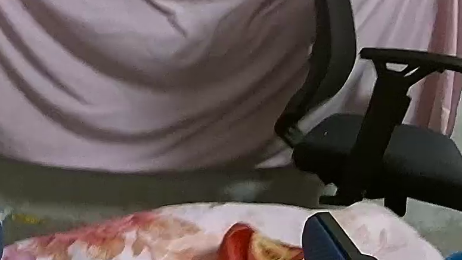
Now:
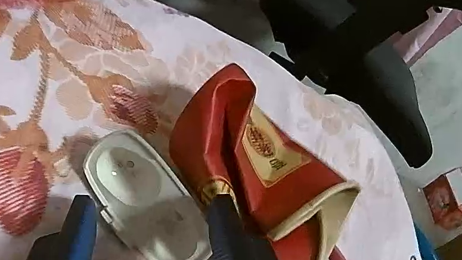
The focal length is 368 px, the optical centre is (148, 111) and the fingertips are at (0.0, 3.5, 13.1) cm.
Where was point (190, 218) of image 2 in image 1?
out of view
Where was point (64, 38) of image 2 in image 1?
[156, 239]
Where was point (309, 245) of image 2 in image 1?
out of view
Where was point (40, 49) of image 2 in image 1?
[147, 248]
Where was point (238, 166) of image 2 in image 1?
out of view
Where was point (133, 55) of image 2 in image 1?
[196, 236]
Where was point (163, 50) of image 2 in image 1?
[211, 229]
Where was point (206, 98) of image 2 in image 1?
[225, 244]
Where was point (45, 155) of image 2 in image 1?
out of view
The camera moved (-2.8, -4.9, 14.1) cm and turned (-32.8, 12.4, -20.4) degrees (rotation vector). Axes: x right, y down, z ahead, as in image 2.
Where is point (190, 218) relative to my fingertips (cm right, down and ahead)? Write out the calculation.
Match in image 1: out of view, so can't triangulate
Depth ≈ 13.2 cm
Right of the camera ≈ 1.6 cm
Down from the camera ≈ 4.0 cm
Offset = (right, down, depth) - fingertips = (1.6, 4.0, 13.2) - (0.0, 3.5, 13.1) = (1.6, 0.5, 0.1) cm
Between the fingers? yes
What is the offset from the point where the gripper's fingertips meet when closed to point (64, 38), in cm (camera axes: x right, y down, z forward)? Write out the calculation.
Match in image 1: (156, 239)
Lens distortion: too large to triangulate
Depth ≈ 16.5 cm
Right of the camera ≈ -3.9 cm
Down from the camera ≈ -3.4 cm
Offset = (right, down, depth) - fingertips = (-3.9, -3.4, 16.5) - (0.0, 3.5, 13.1) = (-3.9, -6.9, 3.4) cm
Between the fingers? no
